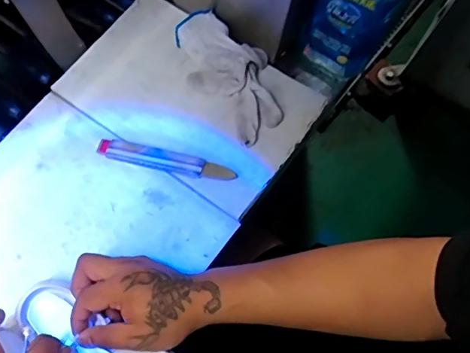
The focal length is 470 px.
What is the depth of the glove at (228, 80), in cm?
57.4
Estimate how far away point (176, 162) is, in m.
0.548
